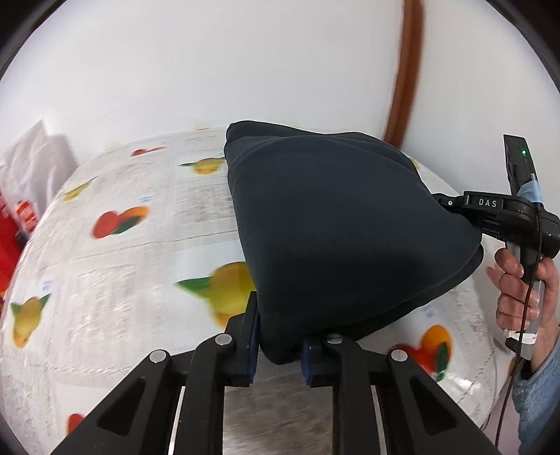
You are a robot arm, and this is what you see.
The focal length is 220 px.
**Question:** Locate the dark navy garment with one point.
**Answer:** (343, 238)

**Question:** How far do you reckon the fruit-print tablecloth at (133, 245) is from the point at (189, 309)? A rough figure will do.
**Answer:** It's about 104 millimetres.

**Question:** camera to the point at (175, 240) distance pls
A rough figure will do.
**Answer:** 200 millimetres or so.

